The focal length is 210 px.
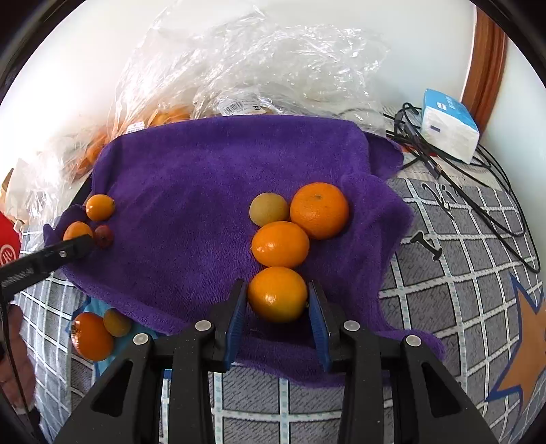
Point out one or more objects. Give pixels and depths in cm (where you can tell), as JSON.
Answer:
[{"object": "small red fruit", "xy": [103, 236], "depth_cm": 15.4}, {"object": "tissue pack", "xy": [448, 124]}, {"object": "mandarin", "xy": [320, 210], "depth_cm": 13.2}, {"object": "pale yellow fruit", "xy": [268, 209], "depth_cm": 14.5}, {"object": "orange fruit", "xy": [277, 294], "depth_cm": 10.0}]

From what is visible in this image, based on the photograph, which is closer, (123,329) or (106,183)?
(123,329)

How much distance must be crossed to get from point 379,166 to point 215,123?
0.595 feet

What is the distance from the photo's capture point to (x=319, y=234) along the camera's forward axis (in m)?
0.135

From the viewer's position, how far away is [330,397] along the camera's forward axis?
0.096 m

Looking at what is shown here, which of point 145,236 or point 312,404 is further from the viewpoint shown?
point 145,236

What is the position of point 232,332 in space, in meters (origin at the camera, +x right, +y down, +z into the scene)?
(-0.017, 0.039, 0.074)

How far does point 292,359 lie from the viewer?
8.4 cm

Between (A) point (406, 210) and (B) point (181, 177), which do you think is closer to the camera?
(A) point (406, 210)

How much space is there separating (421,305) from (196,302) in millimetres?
158

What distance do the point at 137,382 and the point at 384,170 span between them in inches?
9.07

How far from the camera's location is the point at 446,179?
18.1 cm

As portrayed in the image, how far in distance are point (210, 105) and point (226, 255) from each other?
200 millimetres

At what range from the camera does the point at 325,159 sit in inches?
7.45

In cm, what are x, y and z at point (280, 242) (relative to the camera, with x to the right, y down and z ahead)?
(0.2, 0.6, 12.4)

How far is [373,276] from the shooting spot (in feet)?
0.338

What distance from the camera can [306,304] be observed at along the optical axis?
108mm

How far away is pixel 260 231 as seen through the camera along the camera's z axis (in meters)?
0.134
